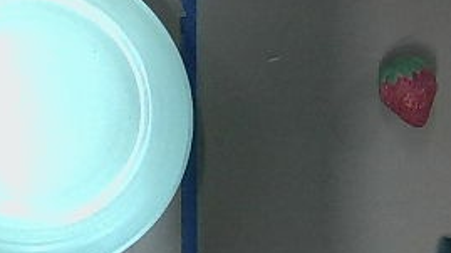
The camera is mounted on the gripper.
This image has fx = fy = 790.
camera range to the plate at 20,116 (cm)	47.1
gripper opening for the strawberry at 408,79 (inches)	1.2
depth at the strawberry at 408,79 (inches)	17.4
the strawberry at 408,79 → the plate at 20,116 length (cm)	22.5
